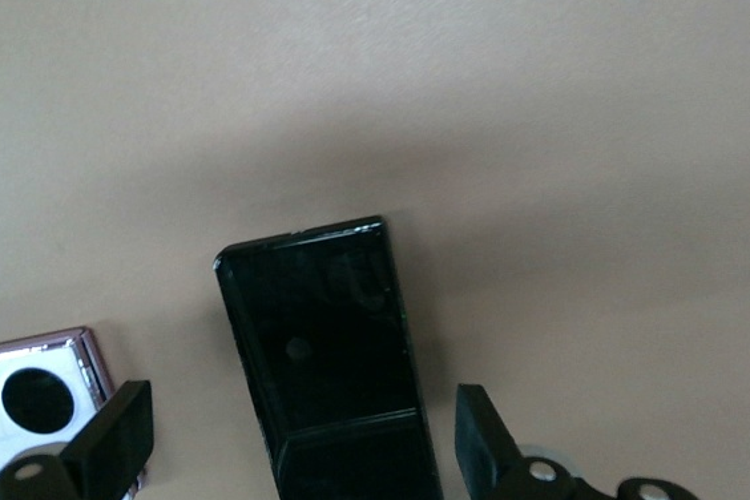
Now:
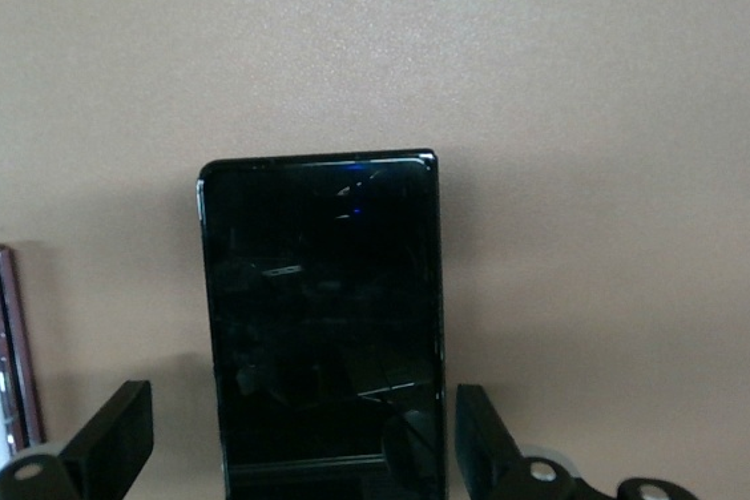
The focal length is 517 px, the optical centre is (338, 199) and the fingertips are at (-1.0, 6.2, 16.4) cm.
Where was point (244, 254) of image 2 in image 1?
[256, 313]
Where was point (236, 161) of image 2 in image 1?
[240, 247]
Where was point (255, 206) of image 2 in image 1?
[259, 278]
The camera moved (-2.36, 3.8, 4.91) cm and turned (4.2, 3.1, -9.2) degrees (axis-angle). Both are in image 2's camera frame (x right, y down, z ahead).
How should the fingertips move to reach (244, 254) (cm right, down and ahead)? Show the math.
In image 1: (256, 313)
Lens distortion: small
Corrected for the turn = (256, 313) rotated by (-4.2, -3.1, 9.2) degrees = (205, 337)
Parallax in y = 337 - 254 = 83 px
Pixels from centre = 337 - 199 = 138 px
Depth = (focal length * move down - pixels from centre * move ahead) / parallax = (517 * 3.8 - 138 * 4.91) / 83 = (1964.6 - 677.58) / 83 = 1287.02 / 83 = 15.5 cm
Right of the camera = (x - centre x) * depth / focal length = (244 - 338) * 15.5 / 517 = -2.8 cm
Down from the camera = (y - centre y) * depth / focal length = (254 - 199) * 15.5 / 517 = 1.6 cm
Offset = (right, down, depth) - fingertips = (-2.8, 1.6, 15.5) - (-1.0, 6.2, 16.4) = (-1.8, -4.6, -0.9) cm
Between the fingers? no
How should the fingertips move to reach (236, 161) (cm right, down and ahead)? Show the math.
In image 1: (240, 247)
Lens distortion: small
Corrected for the turn = (240, 247) rotated by (-4.2, -3.1, 9.2) degrees = (200, 267)
Parallax in y = 267 - 161 = 106 px
Pixels from centre = 267 - 199 = 68 px
Depth = (focal length * move down - pixels from centre * move ahead) / parallax = (517 * 3.8 - 68 * 4.91) / 106 = (1964.6 - 333.88) / 106 = 1630.72 / 106 = 15.4 cm
Right of the camera = (x - centre x) * depth / focal length = (236 - 338) * 15.4 / 517 = -3.0 cm
Down from the camera = (y - centre y) * depth / focal length = (161 - 199) * 15.4 / 517 = -1.1 cm
Offset = (right, down, depth) - fingertips = (-3.0, -1.1, 15.4) - (-1.0, 6.2, 16.4) = (-2.0, -7.3, -1.0) cm
Between the fingers? no
